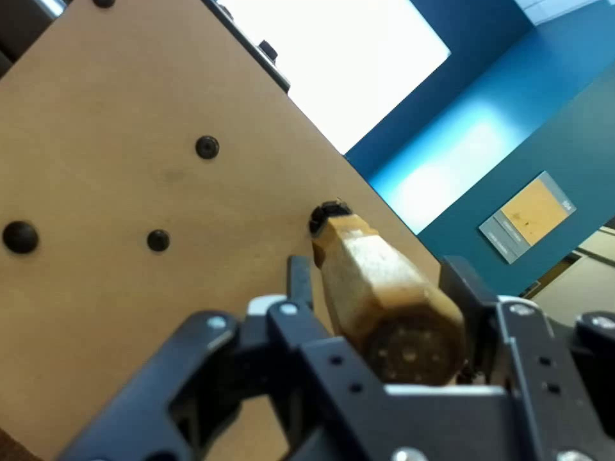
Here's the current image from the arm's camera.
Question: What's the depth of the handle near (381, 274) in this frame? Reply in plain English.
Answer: The distance between the lens and the handle near (381, 274) is 14.0 centimeters.

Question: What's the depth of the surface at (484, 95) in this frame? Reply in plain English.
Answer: The distance between the lens and the surface at (484, 95) is 311.9 centimeters.

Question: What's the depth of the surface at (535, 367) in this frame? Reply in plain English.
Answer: The distance between the lens and the surface at (535, 367) is 9.5 centimeters.

